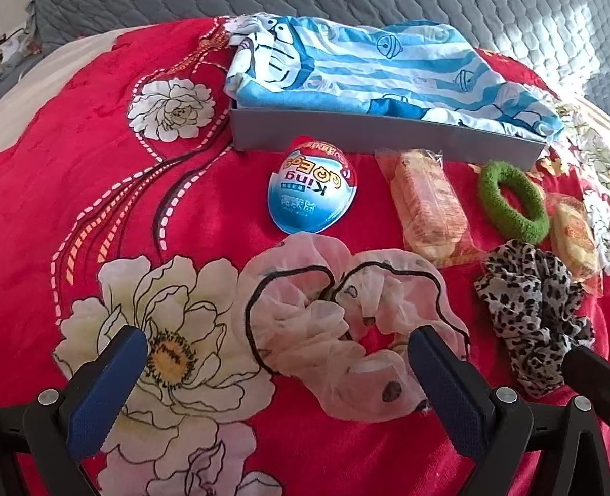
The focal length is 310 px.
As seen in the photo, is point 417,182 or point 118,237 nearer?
point 118,237

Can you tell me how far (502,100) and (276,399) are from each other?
1.176ft

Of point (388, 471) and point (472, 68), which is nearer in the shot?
point (388, 471)

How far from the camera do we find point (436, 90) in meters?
0.323

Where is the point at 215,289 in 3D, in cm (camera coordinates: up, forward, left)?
(-2.3, 17.1, 5.0)

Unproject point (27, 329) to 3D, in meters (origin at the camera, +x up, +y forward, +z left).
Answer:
(-0.048, 0.121, 0.156)

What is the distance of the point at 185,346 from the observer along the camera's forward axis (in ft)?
0.507

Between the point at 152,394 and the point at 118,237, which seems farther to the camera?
the point at 118,237

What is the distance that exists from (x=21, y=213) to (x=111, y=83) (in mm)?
174

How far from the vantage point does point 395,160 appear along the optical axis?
22.0 cm

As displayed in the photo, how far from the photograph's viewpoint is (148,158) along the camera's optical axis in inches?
8.23

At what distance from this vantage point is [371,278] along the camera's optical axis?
5.39 inches

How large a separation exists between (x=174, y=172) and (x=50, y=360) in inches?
6.06

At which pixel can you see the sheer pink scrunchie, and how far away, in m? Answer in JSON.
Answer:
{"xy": [336, 327], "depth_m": 0.125}

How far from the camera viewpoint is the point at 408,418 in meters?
0.133

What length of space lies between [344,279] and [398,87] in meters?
0.275

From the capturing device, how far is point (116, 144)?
0.213 meters

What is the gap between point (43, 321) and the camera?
0.126m
